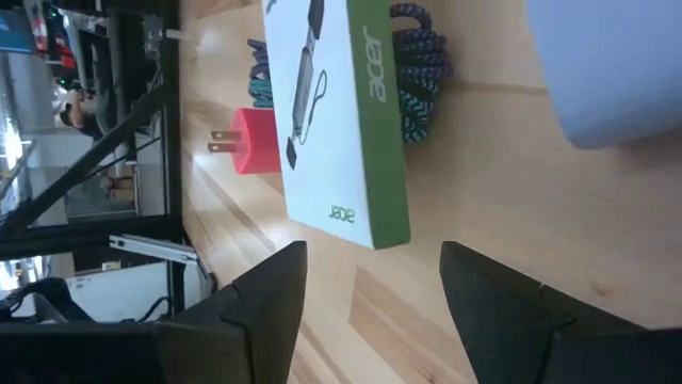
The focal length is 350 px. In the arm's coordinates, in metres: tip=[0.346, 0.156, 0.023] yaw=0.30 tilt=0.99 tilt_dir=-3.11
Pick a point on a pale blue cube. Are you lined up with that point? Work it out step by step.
Pale blue cube: at (611, 65)
Going straight down, the gripper lands at: (380, 251)
Error right in the image ~ 0.055 m
Error up in the image ~ 0.048 m
Image right, in the arm's axes = (cos(yaw), sin(yaw)) = (cos(0.30), sin(0.30)) = (0.955, 0.296)
Image up, in the arm's axes = (-sin(yaw), cos(yaw)) = (-0.296, 0.955)
Move = error right * image right + error up * image up = 0.055 * (0.955, 0.296) + 0.048 * (-0.296, 0.955) = (0.038, 0.062) m
New position = tip + move = (0.346, 0.156) + (0.038, 0.062) = (0.384, 0.218) m
Length of the move = sqrt(0.038**2 + 0.062**2) = 0.073 m
Lined up (within 0.02 m)? 0.073 >= 0.02, so no
